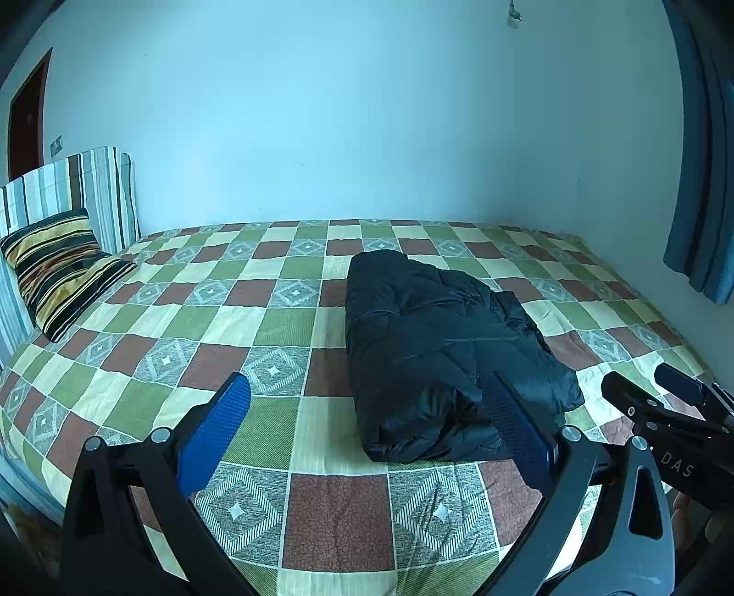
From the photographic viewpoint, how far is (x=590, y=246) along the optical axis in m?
0.837

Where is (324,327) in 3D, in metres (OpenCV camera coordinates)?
(-0.067, 0.050, 0.455)

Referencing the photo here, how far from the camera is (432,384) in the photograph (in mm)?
236

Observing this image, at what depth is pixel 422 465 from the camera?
24.3 centimetres

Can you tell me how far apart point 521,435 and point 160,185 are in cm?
122.8

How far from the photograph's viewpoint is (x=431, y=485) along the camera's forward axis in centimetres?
22.2

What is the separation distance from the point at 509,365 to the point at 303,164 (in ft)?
2.768

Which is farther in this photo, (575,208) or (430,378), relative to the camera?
(575,208)

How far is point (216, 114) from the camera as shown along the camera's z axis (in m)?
0.716

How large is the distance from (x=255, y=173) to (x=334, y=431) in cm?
86.3

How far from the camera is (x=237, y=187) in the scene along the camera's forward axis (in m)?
0.856

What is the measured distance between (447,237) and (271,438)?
2.354 feet

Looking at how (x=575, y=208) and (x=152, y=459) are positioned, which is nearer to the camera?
(x=152, y=459)

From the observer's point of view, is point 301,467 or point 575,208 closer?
point 301,467

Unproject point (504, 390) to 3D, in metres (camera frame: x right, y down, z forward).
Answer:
(0.051, 0.035, 0.090)

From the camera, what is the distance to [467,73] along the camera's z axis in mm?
672

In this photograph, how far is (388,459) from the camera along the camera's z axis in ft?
0.732

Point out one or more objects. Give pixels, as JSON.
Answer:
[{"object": "striped pillow", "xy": [60, 270]}]
